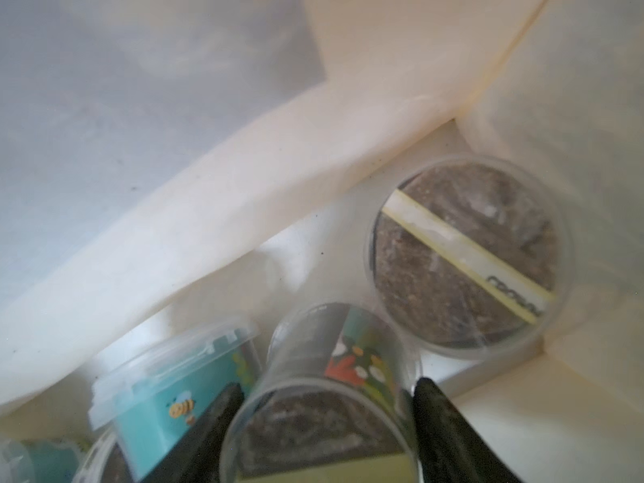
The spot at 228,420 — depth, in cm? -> 8.1 cm.
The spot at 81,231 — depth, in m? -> 0.062 m.
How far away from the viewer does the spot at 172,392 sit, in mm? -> 102 mm.
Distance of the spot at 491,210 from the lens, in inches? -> 3.3 in.
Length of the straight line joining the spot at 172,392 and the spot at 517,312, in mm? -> 121 mm.
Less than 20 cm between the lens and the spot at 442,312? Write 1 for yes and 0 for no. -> 1
